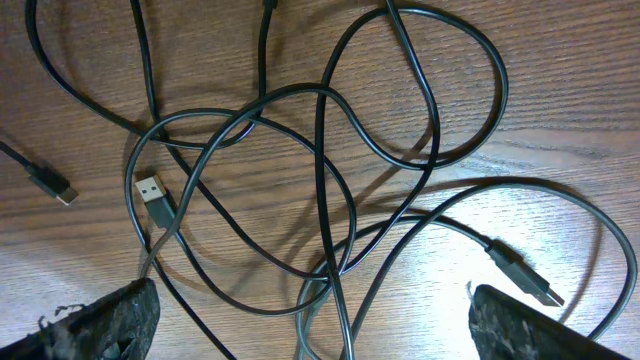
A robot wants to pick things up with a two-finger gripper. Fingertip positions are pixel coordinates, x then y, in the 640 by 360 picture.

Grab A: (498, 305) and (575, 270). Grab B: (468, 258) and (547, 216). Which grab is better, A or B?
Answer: A

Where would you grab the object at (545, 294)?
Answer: [[497, 292], [547, 253]]

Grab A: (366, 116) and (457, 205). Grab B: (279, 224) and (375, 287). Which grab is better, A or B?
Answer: B

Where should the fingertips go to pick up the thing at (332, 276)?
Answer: [[292, 256], [371, 252]]

